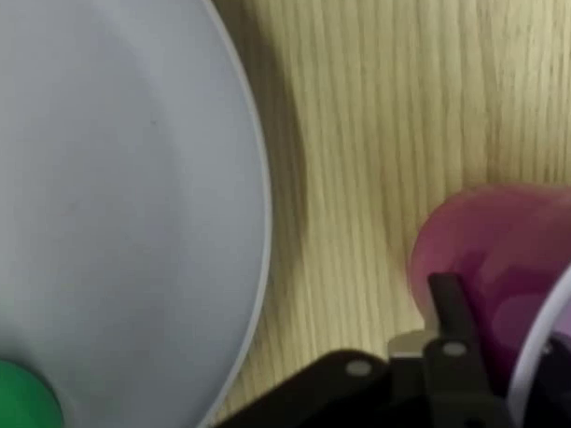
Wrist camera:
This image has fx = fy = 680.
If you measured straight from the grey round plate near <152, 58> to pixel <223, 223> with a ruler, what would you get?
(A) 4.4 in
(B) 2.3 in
(B) 2.3 in
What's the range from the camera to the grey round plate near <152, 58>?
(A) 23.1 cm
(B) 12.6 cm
(A) 23.1 cm
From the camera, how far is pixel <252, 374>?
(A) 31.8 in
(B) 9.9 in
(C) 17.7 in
(B) 9.9 in
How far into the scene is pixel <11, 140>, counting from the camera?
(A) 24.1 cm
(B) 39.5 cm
(A) 24.1 cm
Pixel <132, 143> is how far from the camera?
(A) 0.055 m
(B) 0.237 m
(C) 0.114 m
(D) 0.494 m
(B) 0.237 m
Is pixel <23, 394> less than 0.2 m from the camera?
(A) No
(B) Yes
(A) No
